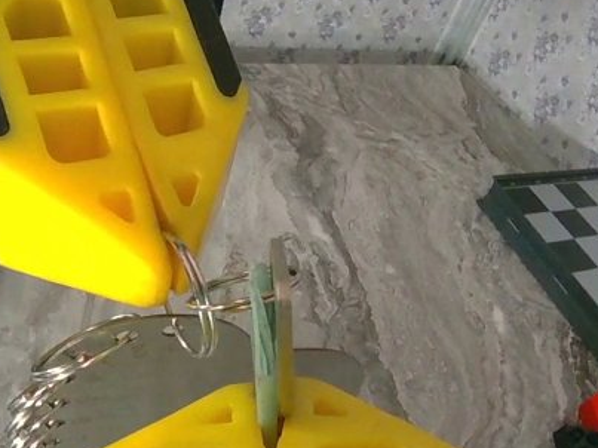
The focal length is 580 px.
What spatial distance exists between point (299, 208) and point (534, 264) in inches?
10.08

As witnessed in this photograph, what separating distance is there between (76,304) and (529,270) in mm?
460

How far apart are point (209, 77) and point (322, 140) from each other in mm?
592

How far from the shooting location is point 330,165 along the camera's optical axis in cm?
66.7

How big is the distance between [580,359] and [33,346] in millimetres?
488

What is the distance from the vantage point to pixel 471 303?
0.58 meters

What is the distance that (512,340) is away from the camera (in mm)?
562

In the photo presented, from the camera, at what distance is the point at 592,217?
0.67m

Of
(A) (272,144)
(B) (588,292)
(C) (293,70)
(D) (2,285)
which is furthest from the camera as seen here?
(C) (293,70)

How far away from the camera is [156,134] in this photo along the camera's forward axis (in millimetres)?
101

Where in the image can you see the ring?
[196, 282]

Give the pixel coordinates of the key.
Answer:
(267,334)

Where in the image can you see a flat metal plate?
[143, 364]

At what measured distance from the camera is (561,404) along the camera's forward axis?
0.53 m

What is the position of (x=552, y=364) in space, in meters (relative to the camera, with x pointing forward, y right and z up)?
(0.556, 0.234, -0.129)

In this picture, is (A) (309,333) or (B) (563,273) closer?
(A) (309,333)

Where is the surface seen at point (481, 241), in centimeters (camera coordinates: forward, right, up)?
(65.1, 19.9, -1.8)

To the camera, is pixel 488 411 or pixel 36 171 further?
pixel 488 411

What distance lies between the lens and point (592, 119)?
783 mm

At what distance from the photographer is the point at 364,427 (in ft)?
0.25
